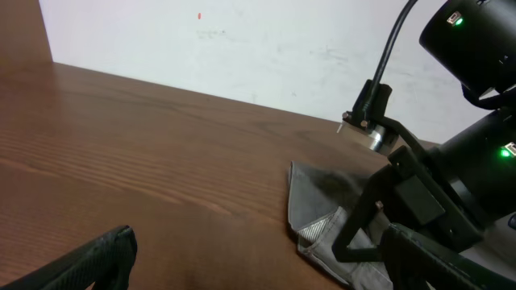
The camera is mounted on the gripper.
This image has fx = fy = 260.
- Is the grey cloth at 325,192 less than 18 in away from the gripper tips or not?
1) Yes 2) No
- 1)
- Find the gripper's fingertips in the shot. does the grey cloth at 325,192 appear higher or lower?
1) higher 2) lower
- 1)
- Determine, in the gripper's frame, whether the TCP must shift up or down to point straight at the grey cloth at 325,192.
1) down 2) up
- 1)
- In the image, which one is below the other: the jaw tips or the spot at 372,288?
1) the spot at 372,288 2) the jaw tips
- 1)
